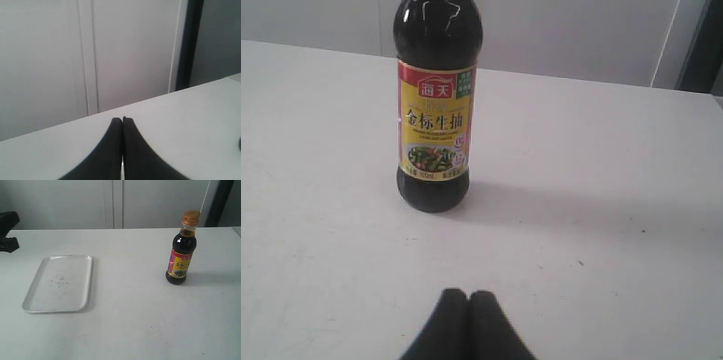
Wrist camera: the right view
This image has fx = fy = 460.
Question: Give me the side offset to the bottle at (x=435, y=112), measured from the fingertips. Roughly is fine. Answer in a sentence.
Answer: The lateral move that lines the hand up with the bottle at (x=435, y=112) is 21 mm left.

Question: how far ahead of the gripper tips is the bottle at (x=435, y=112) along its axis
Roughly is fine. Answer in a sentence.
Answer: To be level with the bottle at (x=435, y=112), the gripper must still advance 241 mm.

